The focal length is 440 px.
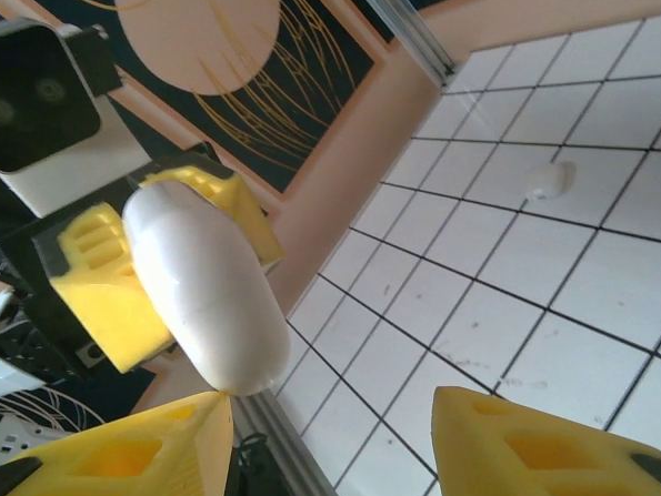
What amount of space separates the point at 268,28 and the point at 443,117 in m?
0.334

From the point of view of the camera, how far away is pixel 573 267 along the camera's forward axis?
0.449m

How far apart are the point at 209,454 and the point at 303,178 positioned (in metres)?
0.757

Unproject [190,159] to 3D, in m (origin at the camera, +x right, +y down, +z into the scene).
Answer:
(-0.053, -0.034, 0.165)

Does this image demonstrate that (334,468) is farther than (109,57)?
Yes

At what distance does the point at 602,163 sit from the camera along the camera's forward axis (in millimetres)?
489

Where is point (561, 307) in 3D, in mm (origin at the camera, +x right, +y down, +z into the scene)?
(228, 59, 435)

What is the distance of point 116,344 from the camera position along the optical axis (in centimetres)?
12.2

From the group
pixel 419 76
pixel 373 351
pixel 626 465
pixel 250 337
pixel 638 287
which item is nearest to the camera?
pixel 626 465

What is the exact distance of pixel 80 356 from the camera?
175 mm

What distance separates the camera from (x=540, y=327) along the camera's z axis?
1.441 feet

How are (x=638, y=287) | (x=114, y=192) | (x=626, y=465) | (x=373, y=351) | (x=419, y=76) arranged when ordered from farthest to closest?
1. (x=419, y=76)
2. (x=373, y=351)
3. (x=638, y=287)
4. (x=114, y=192)
5. (x=626, y=465)

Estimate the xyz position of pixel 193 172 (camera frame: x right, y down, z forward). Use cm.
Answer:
(-4.8, -2.7, 15.4)

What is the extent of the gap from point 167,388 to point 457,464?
0.801 m

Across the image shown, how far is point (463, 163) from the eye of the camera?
663 millimetres

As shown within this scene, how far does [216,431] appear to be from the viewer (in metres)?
0.082

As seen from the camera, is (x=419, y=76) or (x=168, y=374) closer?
(x=168, y=374)

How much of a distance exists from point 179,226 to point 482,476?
0.068 meters

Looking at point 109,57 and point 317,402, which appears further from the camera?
point 317,402

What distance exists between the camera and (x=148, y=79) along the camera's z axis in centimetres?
66.5

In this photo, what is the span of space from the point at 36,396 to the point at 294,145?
0.598 metres

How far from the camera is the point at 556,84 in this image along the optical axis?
610 mm

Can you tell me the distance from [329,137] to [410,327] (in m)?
0.417
